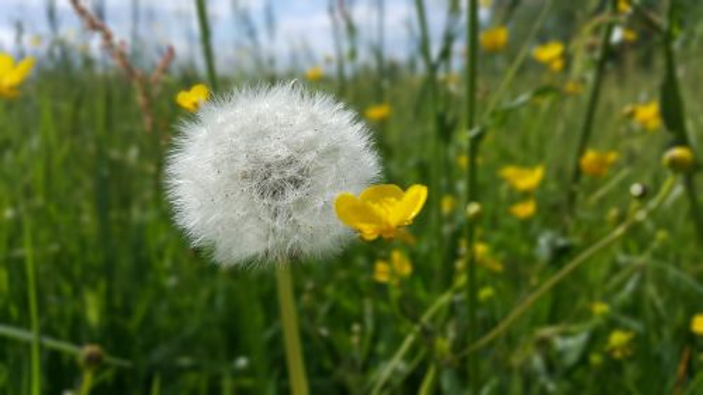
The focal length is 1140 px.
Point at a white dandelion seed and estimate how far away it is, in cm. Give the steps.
Position in the image: (267, 173)
Opposite edges: (172, 201), (369, 142)
Size in pixels = √((369 − 172)² + (201 − 142)²) = 206 px
Physical size ≈ 4.8 cm
Depth = focal length × physical size ÷ size in pixels = 1140 × 4.8 ÷ 206 = 26.6 cm
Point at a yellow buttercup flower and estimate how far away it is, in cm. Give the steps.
Position in the image: (380, 210)
Opposite edges: (338, 217), (426, 198)
Size in pixels = √((426 − 338)² + (217 − 198)²) = 90 px
Physical size ≈ 2.1 cm
Depth = focal length × physical size ÷ size in pixels = 1140 × 2.1 ÷ 90 = 26.6 cm
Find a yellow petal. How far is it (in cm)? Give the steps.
Position in the image: (357, 215)
Opposite edges: (336, 198), (378, 234)
Size in pixels = √((378 − 336)² + (234 − 198)²) = 55 px
Physical size ≈ 1.2 cm
Depth = focal length × physical size ÷ size in pixels = 1140 × 1.2 ÷ 55 = 24.9 cm
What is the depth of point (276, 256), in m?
0.253
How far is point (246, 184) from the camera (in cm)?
26.5
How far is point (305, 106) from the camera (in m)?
0.282
